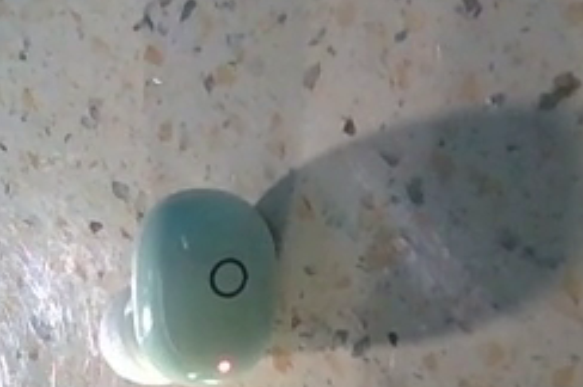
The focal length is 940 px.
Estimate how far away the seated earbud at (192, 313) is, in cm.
10.3
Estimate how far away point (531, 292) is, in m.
0.090
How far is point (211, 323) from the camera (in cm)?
9.7
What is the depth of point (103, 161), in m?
0.119
